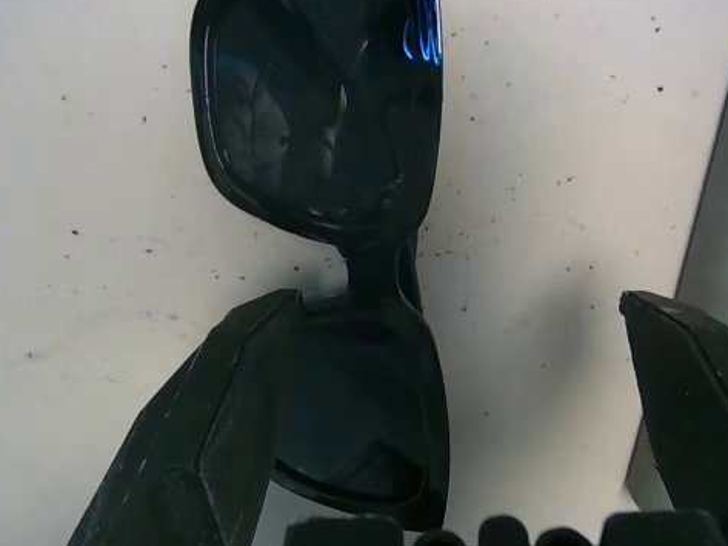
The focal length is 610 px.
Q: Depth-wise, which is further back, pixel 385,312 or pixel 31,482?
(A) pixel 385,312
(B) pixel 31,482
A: (B) pixel 31,482
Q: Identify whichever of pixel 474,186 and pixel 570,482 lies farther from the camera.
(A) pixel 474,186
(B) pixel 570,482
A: (B) pixel 570,482
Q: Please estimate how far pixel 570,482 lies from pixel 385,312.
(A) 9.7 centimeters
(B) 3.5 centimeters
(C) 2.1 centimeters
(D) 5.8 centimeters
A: (A) 9.7 centimeters
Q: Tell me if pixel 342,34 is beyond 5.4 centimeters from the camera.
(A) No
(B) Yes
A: (B) Yes
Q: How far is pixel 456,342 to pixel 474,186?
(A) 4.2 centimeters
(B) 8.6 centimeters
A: (A) 4.2 centimeters
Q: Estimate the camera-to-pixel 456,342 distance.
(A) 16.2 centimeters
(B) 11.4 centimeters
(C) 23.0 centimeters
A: (A) 16.2 centimeters
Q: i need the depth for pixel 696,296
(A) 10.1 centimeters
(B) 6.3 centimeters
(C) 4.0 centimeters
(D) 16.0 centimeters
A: (D) 16.0 centimeters
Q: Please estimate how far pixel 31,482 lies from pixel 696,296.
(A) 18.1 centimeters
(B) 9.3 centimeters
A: (A) 18.1 centimeters
